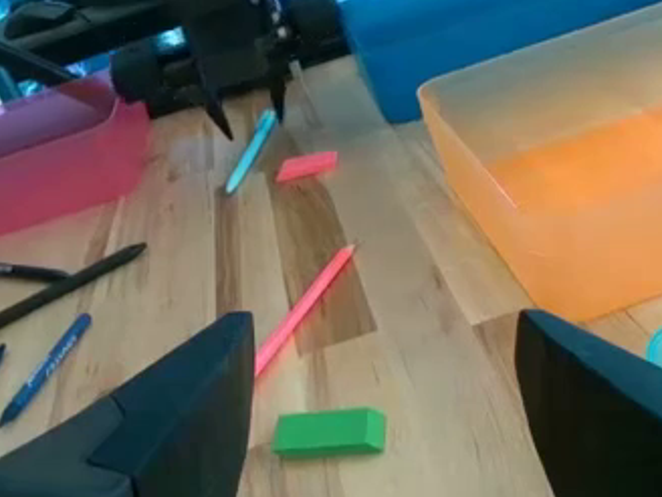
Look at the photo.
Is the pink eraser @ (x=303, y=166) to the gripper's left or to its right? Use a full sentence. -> To center on the pink eraser @ (x=303, y=166), the arm must translate left.
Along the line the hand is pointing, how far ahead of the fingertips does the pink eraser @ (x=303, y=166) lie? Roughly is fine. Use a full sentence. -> Ignoring sideways offset, the pink eraser @ (x=303, y=166) is ahead of the fingertips along the gripper's axis by 40 centimeters.
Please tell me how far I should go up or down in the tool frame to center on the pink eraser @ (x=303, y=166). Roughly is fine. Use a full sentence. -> For the arm to point straight at the pink eraser @ (x=303, y=166), its up/down shift in the gripper frame is 8 centimeters down.
